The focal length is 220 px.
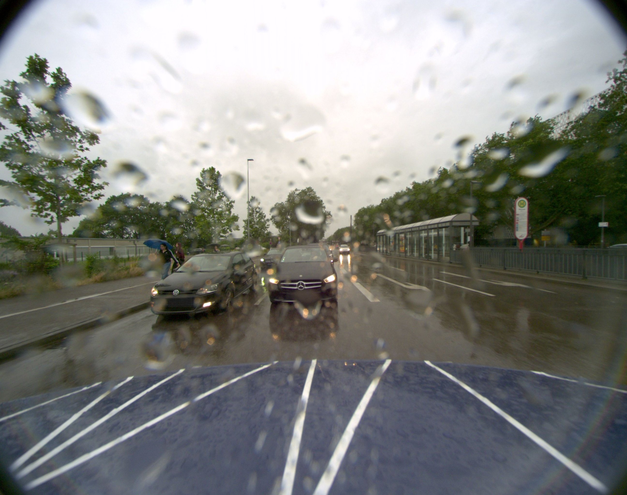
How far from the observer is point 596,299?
5909mm

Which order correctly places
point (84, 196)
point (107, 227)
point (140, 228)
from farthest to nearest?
point (140, 228) > point (107, 227) > point (84, 196)

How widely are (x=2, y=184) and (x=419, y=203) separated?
57.0m

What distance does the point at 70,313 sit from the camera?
5.41 metres

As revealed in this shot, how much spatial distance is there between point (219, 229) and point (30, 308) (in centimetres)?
1494

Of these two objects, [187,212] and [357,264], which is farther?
[187,212]

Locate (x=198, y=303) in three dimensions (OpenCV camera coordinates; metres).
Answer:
(-2.40, 1.11, 4.56)

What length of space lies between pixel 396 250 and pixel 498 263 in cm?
1322

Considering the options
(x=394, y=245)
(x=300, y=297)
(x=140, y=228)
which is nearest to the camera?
(x=300, y=297)

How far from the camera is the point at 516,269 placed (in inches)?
363

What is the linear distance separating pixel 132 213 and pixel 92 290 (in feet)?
207

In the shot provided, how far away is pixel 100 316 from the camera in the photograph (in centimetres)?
524

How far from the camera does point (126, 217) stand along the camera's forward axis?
187ft

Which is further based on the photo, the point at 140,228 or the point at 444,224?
the point at 140,228

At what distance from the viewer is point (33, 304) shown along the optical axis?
6.11 meters

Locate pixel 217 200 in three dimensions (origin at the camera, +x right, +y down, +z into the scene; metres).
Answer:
(-9.22, -4.65, 20.87)

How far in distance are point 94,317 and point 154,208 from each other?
6828cm

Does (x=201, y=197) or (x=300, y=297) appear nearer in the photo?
(x=300, y=297)

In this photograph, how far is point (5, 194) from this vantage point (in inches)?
303

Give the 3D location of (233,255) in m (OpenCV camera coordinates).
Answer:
(-8.85, 0.58, 23.91)

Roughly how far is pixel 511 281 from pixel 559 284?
1412mm

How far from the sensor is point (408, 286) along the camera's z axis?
8.20 metres

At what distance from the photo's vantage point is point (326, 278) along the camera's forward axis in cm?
538
